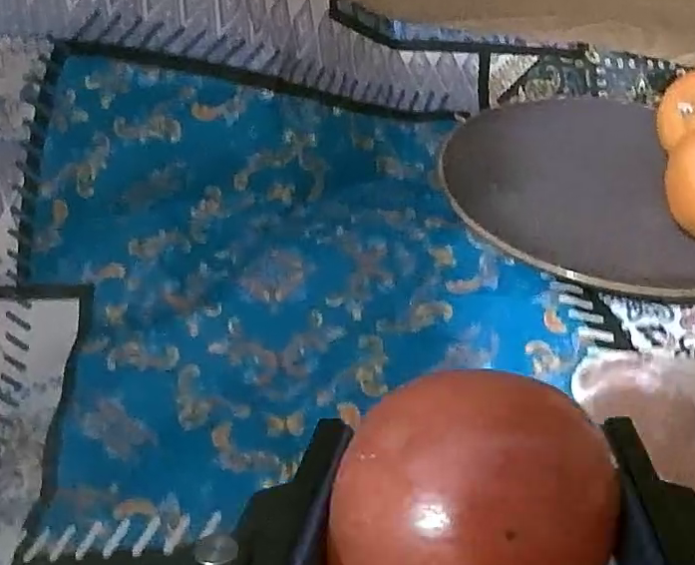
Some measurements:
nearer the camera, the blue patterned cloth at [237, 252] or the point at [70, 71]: The point at [70, 71]
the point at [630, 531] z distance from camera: 8.2cm
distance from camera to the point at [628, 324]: 23.3cm
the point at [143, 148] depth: 26.3cm
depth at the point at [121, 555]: 16.5cm
